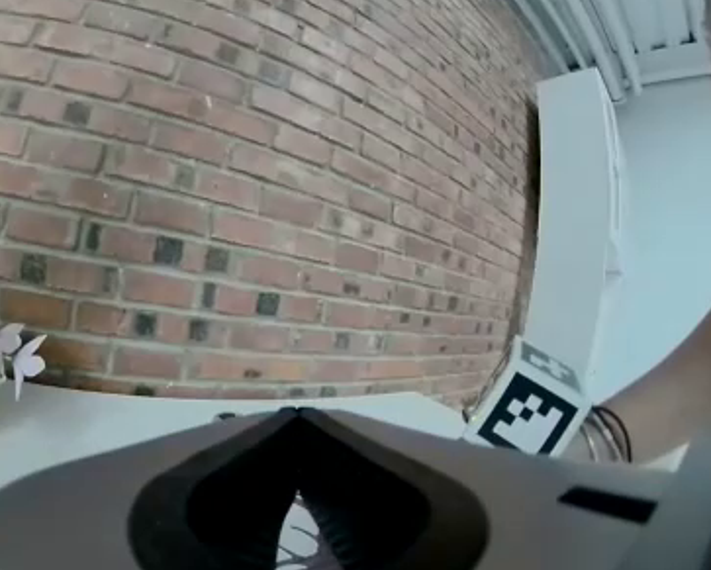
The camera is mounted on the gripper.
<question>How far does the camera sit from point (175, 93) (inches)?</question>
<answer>approx. 13.3 inches</answer>
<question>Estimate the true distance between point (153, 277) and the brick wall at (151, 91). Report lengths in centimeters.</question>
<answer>approx. 28.8 centimeters</answer>
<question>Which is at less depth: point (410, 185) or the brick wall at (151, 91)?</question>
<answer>the brick wall at (151, 91)</answer>
